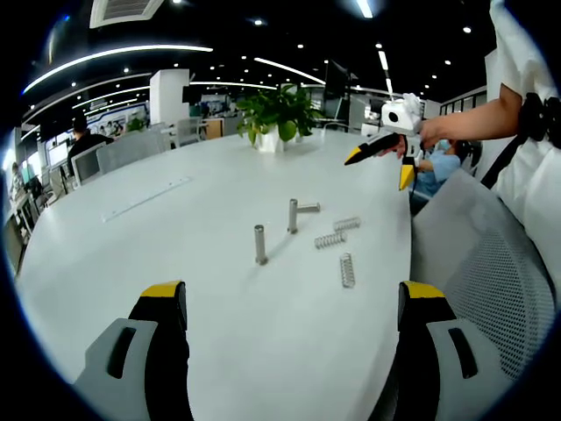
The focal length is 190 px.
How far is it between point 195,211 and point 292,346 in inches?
12.06

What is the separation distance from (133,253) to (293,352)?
0.924 feet

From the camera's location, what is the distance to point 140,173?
21.95 inches

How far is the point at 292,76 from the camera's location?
5.223m

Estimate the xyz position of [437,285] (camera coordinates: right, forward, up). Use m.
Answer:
(0.211, 0.178, -0.114)

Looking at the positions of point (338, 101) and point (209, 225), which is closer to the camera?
point (209, 225)

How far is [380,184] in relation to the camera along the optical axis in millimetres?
521

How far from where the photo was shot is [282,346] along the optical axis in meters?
0.142

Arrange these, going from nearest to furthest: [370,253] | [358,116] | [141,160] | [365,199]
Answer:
1. [370,253]
2. [365,199]
3. [141,160]
4. [358,116]

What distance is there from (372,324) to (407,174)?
0.734 ft

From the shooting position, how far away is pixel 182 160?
68.0 cm

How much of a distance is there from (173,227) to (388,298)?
36.3 centimetres

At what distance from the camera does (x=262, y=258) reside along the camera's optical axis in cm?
23.7

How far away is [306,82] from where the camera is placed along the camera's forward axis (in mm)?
5326

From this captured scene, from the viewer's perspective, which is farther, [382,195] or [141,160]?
[141,160]

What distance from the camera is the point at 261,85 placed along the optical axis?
17.925 ft

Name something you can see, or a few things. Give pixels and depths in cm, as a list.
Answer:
- pins [259, 246]: 22.4 cm

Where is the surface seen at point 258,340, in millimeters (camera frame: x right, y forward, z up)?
(-30, 145, -134)
